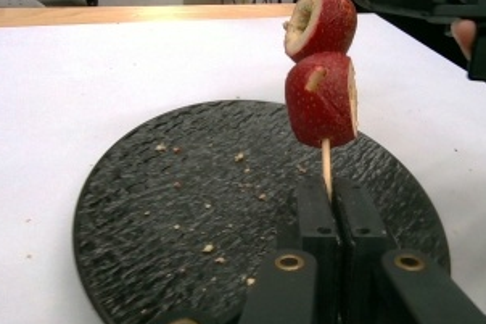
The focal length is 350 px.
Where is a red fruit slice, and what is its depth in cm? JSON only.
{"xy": [319, 79], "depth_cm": 9.6}
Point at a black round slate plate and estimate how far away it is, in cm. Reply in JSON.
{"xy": [176, 197], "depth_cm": 20.3}
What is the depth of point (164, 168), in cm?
21.3
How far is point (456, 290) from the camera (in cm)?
6.3
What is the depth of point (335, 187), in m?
0.105
